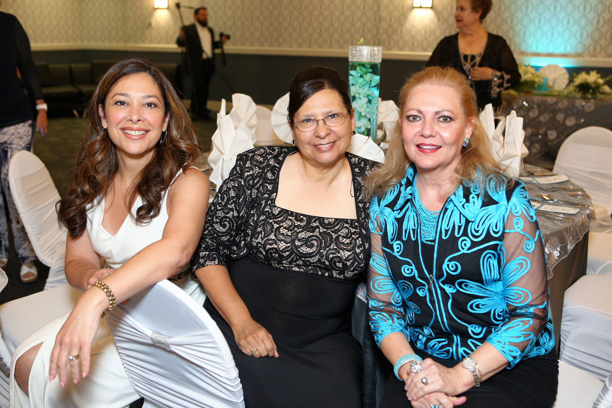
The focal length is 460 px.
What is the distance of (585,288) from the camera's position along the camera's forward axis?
6.73ft

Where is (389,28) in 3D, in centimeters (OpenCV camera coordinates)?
(144, -303, 788)

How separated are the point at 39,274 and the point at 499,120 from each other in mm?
3728

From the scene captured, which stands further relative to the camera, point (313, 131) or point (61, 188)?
point (61, 188)

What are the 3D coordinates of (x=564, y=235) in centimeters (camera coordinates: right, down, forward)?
(106, 13, 187)

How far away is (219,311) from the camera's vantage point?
166cm

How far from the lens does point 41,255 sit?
249cm

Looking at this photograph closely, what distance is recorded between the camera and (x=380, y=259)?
156cm

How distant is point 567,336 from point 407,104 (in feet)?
4.13

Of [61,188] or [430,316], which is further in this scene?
[61,188]

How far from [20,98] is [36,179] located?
43.3 inches

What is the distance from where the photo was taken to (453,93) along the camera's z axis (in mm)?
1418

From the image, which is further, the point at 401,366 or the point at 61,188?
the point at 61,188

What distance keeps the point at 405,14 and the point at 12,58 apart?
246 inches

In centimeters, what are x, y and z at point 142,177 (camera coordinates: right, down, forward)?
(-60, -10, 168)

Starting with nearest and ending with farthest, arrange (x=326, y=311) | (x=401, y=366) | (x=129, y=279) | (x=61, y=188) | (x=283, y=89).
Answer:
(x=129, y=279), (x=401, y=366), (x=326, y=311), (x=61, y=188), (x=283, y=89)

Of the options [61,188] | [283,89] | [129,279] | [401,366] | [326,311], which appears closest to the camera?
[129,279]

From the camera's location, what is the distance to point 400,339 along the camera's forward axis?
1.47m

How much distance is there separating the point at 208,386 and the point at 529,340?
3.02ft

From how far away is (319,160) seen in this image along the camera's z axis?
1708 mm

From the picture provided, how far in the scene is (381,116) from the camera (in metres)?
3.00

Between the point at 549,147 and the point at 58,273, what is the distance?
5060mm

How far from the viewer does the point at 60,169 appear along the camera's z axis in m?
6.09
